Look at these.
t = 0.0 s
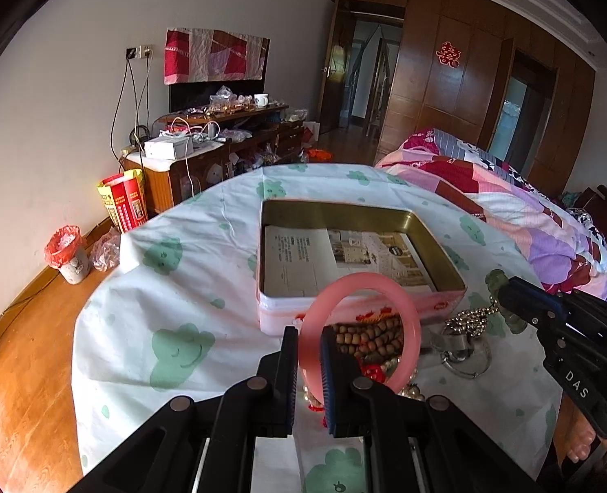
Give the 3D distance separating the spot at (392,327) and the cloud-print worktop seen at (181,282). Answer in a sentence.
I'd say 193 mm.

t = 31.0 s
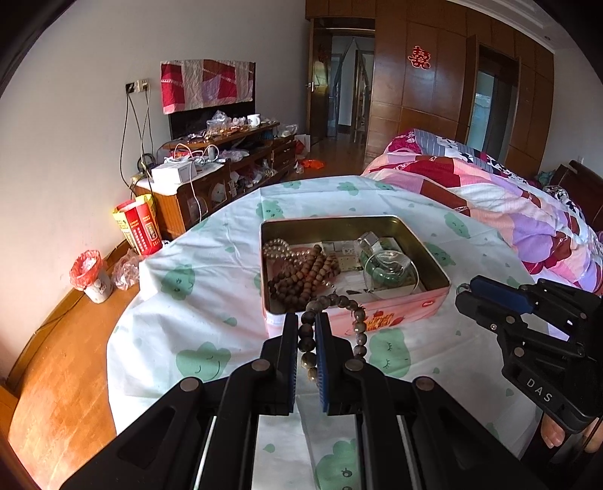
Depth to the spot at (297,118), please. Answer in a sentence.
It's about 2610 mm away.

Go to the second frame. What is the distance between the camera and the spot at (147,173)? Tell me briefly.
About 1035 mm from the camera.

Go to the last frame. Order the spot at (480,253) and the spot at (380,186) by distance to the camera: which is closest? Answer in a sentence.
It looks like the spot at (480,253) is nearer.

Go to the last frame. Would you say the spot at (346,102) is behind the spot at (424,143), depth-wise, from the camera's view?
Yes

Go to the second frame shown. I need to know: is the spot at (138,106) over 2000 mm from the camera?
No

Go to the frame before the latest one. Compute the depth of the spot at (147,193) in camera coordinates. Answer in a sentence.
I'd estimate 1152 mm.

